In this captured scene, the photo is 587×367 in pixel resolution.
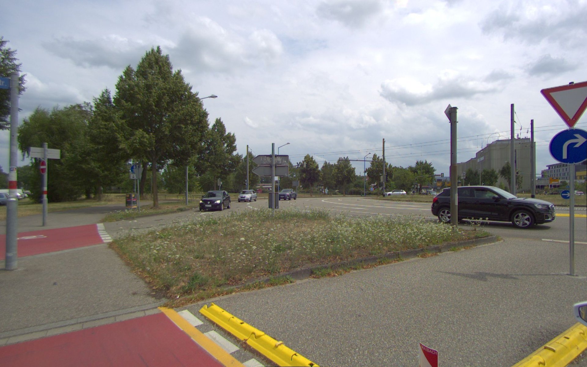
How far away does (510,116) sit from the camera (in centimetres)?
2823

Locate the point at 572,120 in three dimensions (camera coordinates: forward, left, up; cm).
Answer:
(520, -478, 109)

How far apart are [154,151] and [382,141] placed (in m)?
33.6

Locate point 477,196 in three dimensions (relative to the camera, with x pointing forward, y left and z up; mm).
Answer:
(11772, -7117, -415)

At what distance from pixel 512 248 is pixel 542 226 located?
491cm

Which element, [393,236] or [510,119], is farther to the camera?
[510,119]

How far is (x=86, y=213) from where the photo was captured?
59.6 ft

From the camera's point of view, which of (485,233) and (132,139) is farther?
(132,139)

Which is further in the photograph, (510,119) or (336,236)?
(510,119)

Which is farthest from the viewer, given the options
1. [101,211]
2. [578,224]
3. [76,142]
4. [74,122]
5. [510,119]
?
[74,122]

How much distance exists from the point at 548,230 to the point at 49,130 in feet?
137

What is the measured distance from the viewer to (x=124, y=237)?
8422 millimetres

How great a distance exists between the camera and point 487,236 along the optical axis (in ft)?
27.1

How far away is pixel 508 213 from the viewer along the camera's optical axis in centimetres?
1116

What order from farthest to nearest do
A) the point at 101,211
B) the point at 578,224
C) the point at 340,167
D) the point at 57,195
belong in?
the point at 340,167, the point at 57,195, the point at 101,211, the point at 578,224

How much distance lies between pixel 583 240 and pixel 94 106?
25.1 m

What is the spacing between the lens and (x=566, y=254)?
6.40 meters

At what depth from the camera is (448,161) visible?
931 cm

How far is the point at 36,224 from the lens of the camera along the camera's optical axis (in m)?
12.9

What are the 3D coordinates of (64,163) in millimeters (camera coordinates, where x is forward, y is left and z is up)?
(30249, 23199, 2154)

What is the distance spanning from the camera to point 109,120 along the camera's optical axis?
61.6ft

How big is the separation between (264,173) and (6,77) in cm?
969

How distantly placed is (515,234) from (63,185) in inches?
1609
